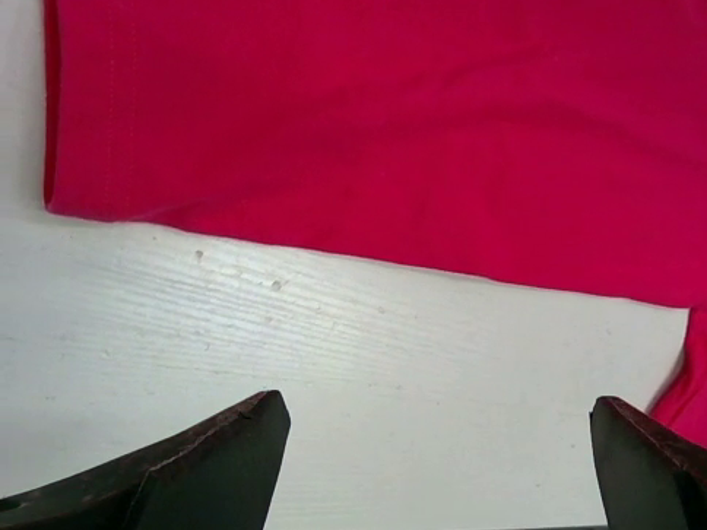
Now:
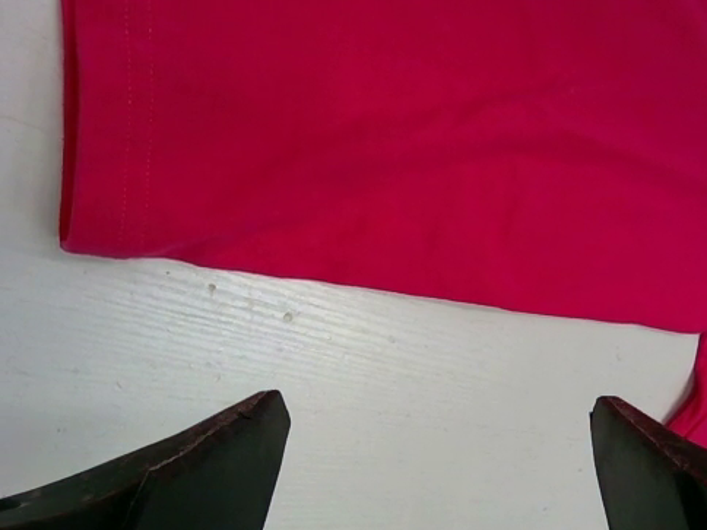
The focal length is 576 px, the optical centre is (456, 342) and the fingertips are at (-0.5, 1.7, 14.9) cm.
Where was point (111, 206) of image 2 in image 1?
[95, 168]
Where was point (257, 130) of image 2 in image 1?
[240, 95]
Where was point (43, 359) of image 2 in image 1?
[30, 325]
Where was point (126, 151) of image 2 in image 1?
[109, 112]
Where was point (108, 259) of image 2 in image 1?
[94, 222]
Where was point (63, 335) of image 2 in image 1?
[50, 300]
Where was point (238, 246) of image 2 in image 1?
[224, 210]
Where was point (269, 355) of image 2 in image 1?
[258, 324]
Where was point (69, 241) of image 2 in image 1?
[53, 203]
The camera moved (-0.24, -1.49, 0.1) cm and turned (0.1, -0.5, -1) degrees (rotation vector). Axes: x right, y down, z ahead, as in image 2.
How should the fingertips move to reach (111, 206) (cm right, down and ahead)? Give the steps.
Same point in image 1: (95, 168)
Lens distortion: small
With the camera's turn undone = (95, 168) rotated by (-0.1, 0.5, 1) degrees = (105, 164)
Disparity in y = 164 - 206 = -42 px
Pixels from centre = 164 - 342 = -178 px
Depth = (focal length × move down - pixels from centre × move ahead) / disparity = (576 × (-1.49) - (-178) × 0.1) / (-42) = (-858.24 - (-17.8)) / (-42) = -840.44 / (-42) = 20.0 cm
Right of the camera = (x - centre x) × depth / focal length = (111 - 456) × 20.0 / 576 = -12.0 cm
Down from the camera = (y - centre y) × depth / focal length = (206 - 342) × 20.0 / 576 = -4.7 cm
From the fingertips = (right, down, depth) - fingertips = (-12.0, -4.7, 20.0) - (-0.5, 1.7, 14.9) = (-11.5, -6.4, 5.1) cm
If I closed now, would that point be between the fingertips? no
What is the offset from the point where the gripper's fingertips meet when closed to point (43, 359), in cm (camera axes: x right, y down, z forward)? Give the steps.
Same point in image 1: (30, 325)
Lens distortion: small
With the camera's turn undone = (30, 325) rotated by (-0.1, 0.5, 1) degrees = (38, 319)
Disparity in y = 319 - 359 = -40 px
Pixels from centre = 319 - 342 = -23 px
Depth = (focal length × move down - pixels from centre × move ahead) / disparity = (576 × (-1.49) - (-23) × 0.1) / (-40) = (-858.24 - (-2.3)) / (-40) = -855.94 / (-40) = 21.4 cm
Right of the camera ≈ -15.6 cm
Down from the camera ≈ 0.6 cm
From the fingertips = (right, down, depth) - fingertips = (-15.6, 0.6, 21.4) - (-0.5, 1.7, 14.9) = (-15.1, -1.1, 6.5) cm
If I closed now, would that point be between the fingertips? no
